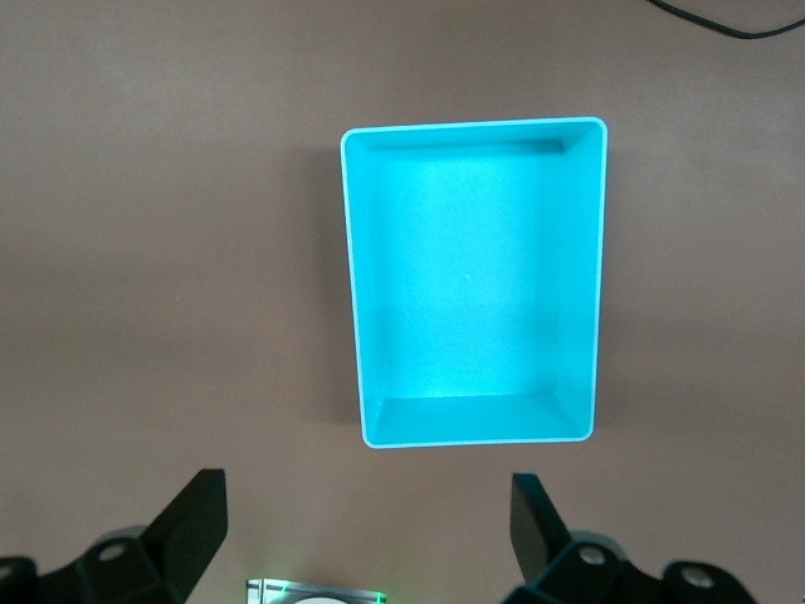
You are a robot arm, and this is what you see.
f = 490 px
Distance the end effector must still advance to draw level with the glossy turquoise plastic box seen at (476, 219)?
40.6 cm
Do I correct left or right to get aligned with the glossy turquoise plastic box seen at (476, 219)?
right
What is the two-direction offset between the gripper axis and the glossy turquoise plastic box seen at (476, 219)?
right: 9.5 cm, up: 11.0 cm
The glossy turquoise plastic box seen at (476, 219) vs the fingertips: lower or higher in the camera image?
higher
